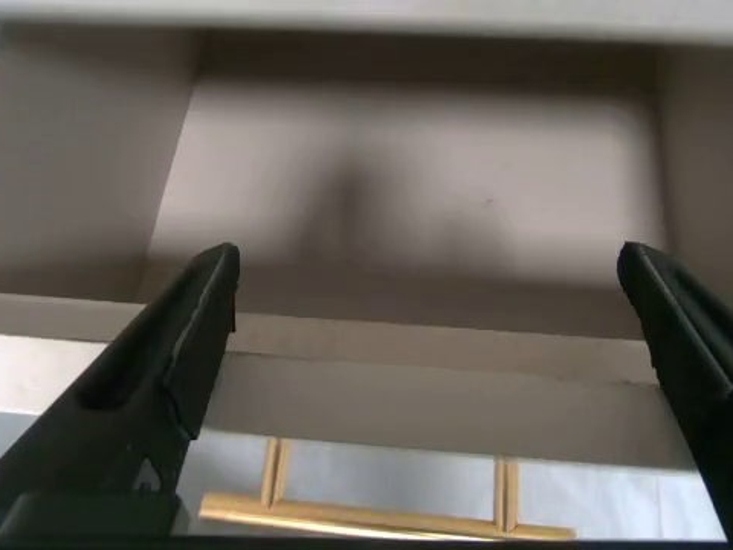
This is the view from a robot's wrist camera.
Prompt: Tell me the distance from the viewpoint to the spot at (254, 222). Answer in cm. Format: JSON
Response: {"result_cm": 27.5}

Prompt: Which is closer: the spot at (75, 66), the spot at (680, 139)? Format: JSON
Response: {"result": "spot at (75, 66)"}

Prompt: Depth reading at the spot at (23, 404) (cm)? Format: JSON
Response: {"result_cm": 13.0}

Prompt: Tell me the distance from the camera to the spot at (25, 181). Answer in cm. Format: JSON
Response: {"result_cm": 19.3}

